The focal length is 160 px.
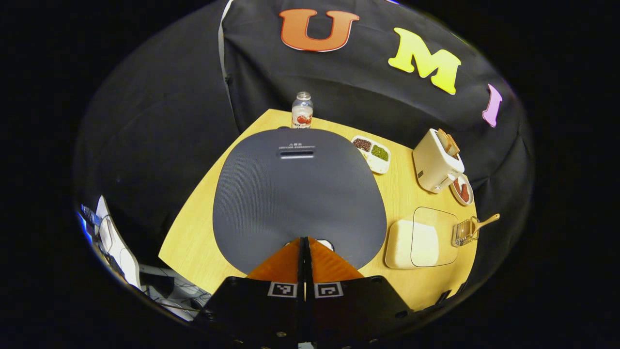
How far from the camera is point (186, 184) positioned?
0.696 m

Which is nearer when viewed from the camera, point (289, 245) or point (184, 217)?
point (289, 245)

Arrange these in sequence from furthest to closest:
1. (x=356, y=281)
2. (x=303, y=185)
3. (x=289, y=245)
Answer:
(x=303, y=185), (x=289, y=245), (x=356, y=281)

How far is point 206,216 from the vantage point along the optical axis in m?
0.306

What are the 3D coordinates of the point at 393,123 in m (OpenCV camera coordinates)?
(0.403, -0.278, 0.622)

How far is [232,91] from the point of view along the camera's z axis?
2.026 ft

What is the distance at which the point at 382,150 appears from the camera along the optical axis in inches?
19.73

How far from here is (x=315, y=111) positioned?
0.669m

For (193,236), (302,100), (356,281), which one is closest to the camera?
(356,281)

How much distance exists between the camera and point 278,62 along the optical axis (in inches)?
19.01

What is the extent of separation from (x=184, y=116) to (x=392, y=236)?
0.934m

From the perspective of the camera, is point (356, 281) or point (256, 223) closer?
point (356, 281)

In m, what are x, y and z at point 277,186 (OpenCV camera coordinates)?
(-0.034, 0.014, 0.161)

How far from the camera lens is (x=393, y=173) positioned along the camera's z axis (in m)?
0.458

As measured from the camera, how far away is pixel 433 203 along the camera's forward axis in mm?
392

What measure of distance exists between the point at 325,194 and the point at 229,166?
11.8 cm

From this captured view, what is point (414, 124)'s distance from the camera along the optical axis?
58.5 centimetres

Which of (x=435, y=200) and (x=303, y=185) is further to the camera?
(x=435, y=200)

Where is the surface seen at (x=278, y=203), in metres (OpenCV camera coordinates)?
(-0.031, 0.033, 0.152)

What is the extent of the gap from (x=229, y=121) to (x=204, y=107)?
20.0 centimetres

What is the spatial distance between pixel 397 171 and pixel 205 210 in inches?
23.33

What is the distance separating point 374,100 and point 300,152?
59.0cm

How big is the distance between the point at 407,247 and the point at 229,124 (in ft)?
3.224
